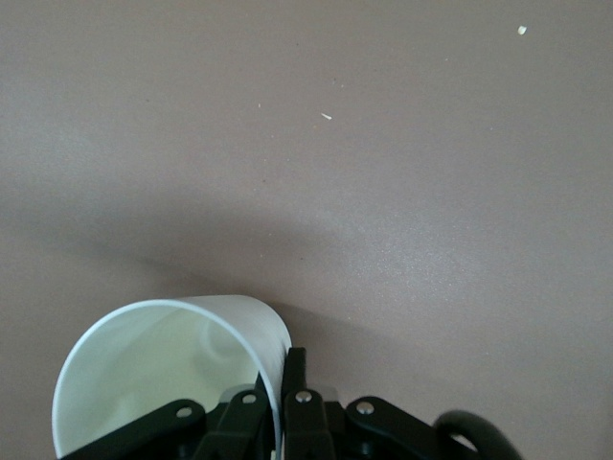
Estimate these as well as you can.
nearer of the point at <287, 246> and the point at <128, 379>:
the point at <128, 379>
nearer of the point at <426, 434> and the point at <389, 254>:
the point at <426, 434>
the point at <520, 67> distance to camera:
217 mm
distance camera to the point at <385, 51>:
216 mm
the point at <427, 59> distance to camera:
216 mm
est. distance the point at <287, 246> to the point at <389, 254>:
58 mm
the point at <427, 59> distance from the point at <520, 67>:
55 mm
